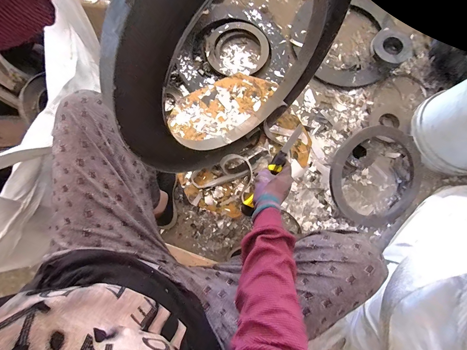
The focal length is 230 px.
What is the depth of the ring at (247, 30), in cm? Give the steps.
Edges: (204, 50), (271, 50)
Actual size ~ 27.6 cm
Size in the image = 271 - 204 = 67 px
Depth = focal length * actual size / size in the image = 230 * 27.6 / 67 = 94.7 cm
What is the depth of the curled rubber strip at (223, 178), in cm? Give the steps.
Edges: (190, 176), (252, 176)
Actual size ~ 15.6 cm
Size in the image = 252 - 190 = 62 px
Depth = focal length * actual size / size in the image = 230 * 15.6 / 62 = 57.9 cm
